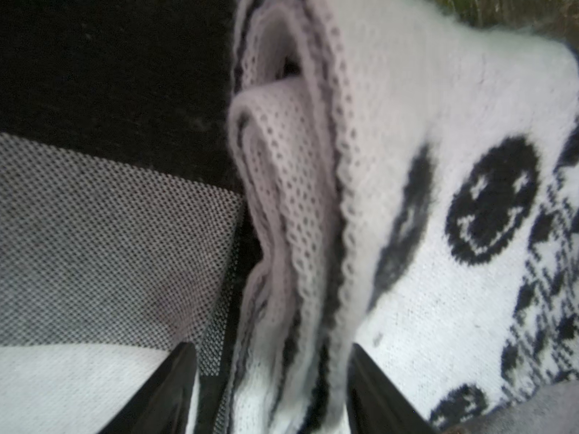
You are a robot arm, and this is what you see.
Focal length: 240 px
Is the white knit cloth at (488, 288) inside 9 centimeters of the manipulator's finger tips? Answer yes or no.
no
